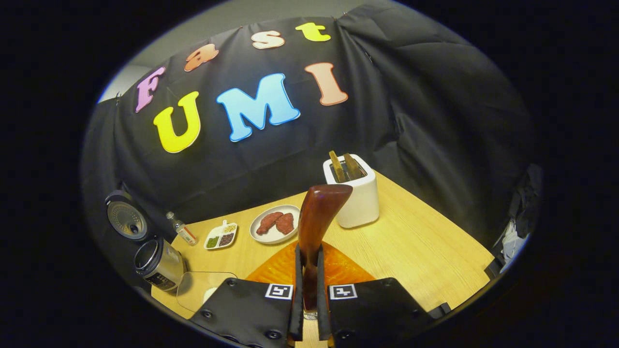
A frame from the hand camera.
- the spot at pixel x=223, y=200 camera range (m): 0.746
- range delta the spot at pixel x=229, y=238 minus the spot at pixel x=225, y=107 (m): -0.116
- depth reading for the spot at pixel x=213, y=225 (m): 0.634
